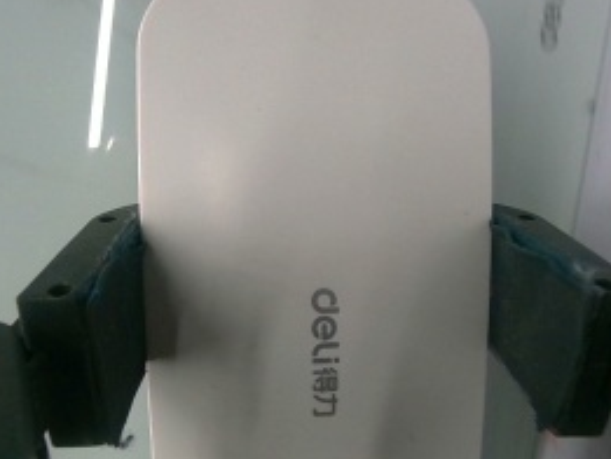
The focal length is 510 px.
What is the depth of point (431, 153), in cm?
8.7
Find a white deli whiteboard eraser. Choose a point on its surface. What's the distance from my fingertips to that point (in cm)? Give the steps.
Where the fingertips would meet: at (308, 249), depth ≈ 10.8 cm
White deli whiteboard eraser: at (314, 132), depth ≈ 8.7 cm
Ahead = object depth - fingertip depth = 8.7 - 10.8 = -2.1 cm
Right of the fingertips ≈ 0.0 cm
Down from the fingertips ≈ -1.9 cm
Total distance = √(ahead² + right² + down²) = √((-2.1)² + 0.0² + (-1.9)²) = 2.8 cm
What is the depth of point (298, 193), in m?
0.09
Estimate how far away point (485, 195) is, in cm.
8.9
